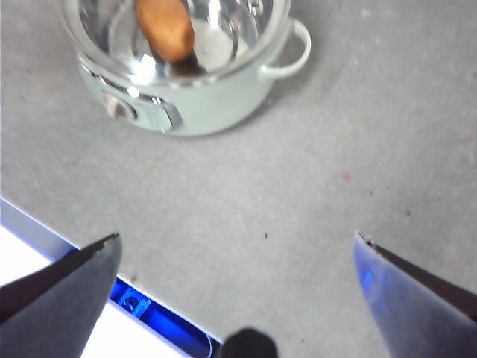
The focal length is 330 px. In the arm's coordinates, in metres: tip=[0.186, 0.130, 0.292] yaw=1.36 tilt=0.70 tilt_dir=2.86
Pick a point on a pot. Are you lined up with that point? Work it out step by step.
Pot: pixel (187, 83)
Spot straight below the gripper: (226, 274)
Offset right in the picture ≈ -0.046 m
Offset up in the picture ≈ 0.168 m
Picture right, in the arm's axes = (cos(yaw), sin(yaw)) = (cos(1.36), sin(1.36)) = (0.209, 0.978)
Picture up, in the arm's axes = (-sin(yaw), cos(yaw)) = (-0.978, 0.209)
Move = offset right × picture right + offset up × picture up = -0.046 × (0.209, 0.978) + 0.168 × (-0.978, 0.209) = (-0.174, -0.010) m
Goal = tip + move = (0.186, 0.130) + (-0.174, -0.010) = (0.012, 0.120) m
Length of the move = √((-0.174)² + (-0.010)²) = 0.174 m
Lined up (within 0.02 m)? 0.174 ≥ 0.02, so no
